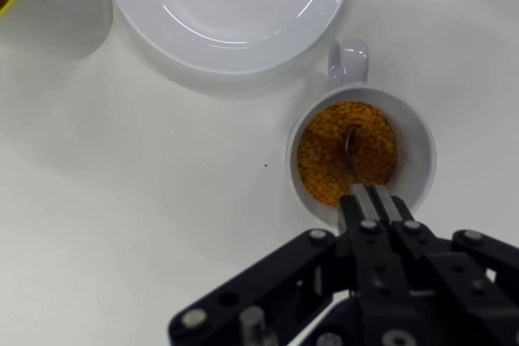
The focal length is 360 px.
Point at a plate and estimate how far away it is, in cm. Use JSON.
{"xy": [231, 25], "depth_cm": 28.6}
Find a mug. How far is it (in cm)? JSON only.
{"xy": [44, 15], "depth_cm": 21.7}
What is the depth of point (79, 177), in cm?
29.9
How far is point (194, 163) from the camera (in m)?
0.30
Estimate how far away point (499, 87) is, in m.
0.30
